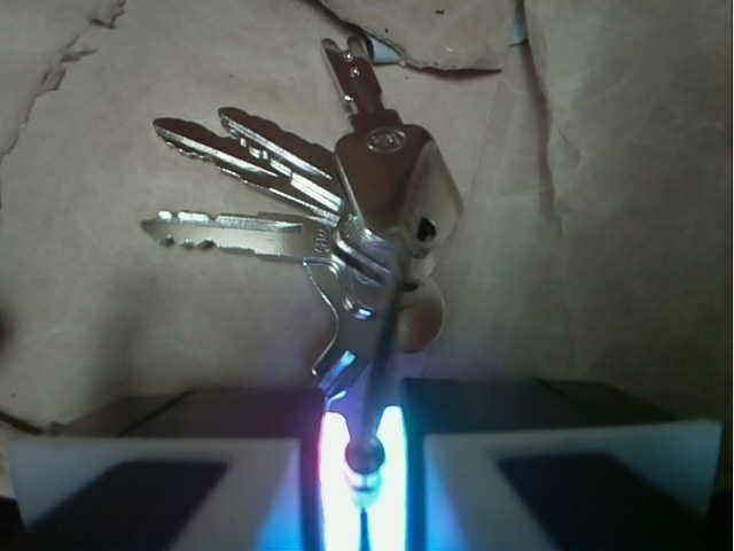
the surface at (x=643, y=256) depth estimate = 6.7 centimeters
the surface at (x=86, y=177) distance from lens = 6.9 centimeters
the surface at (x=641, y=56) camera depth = 7.0 centimeters
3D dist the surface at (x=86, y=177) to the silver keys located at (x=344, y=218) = 5.0 centimeters
